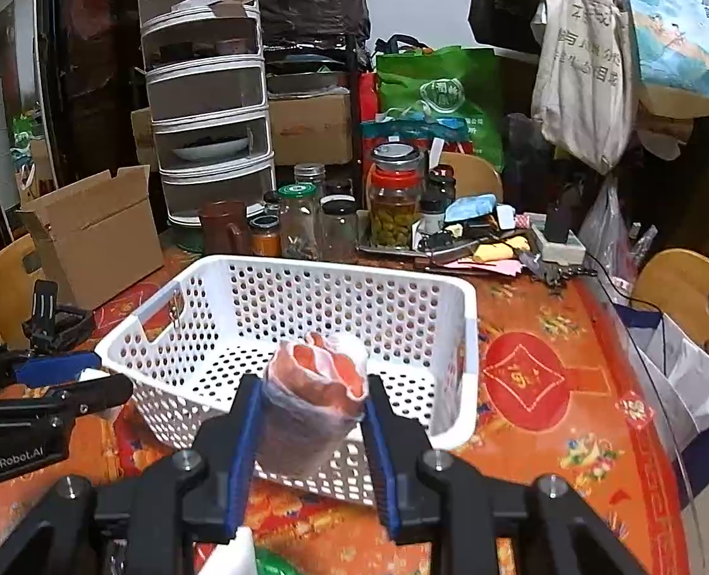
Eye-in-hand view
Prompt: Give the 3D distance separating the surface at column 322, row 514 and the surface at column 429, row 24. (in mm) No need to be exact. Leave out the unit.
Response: 1455

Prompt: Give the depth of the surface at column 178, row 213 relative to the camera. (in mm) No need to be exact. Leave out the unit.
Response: 719

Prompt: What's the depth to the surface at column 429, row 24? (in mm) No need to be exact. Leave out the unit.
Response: 1150

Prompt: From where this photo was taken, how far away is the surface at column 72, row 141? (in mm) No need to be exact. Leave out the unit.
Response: 848

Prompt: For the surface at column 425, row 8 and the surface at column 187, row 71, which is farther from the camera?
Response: surface at column 425, row 8

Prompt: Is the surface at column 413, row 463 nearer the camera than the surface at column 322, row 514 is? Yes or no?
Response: Yes

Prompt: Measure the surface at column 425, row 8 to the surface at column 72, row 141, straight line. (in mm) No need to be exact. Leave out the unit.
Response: 1262

